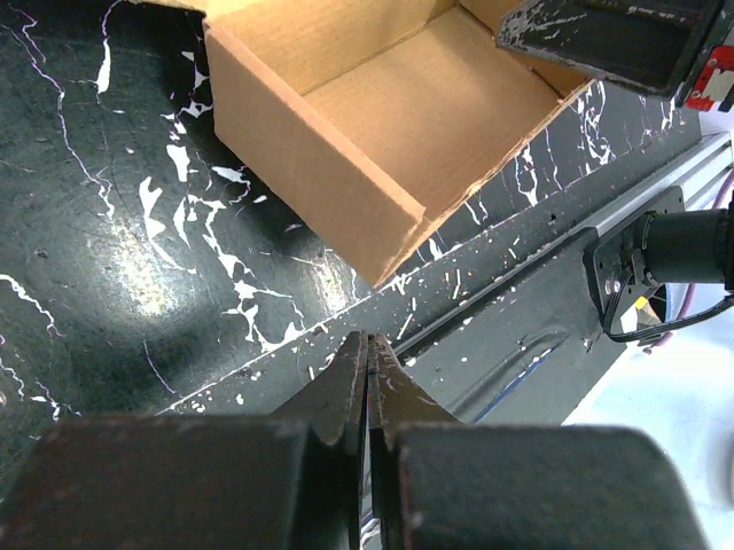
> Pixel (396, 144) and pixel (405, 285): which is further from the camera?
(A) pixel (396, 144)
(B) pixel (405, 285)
B
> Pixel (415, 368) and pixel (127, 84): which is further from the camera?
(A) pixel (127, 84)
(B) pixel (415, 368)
B
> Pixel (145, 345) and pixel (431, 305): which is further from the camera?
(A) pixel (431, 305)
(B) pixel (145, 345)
A
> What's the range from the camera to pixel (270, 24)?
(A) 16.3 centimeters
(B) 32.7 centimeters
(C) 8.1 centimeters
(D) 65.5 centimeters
A
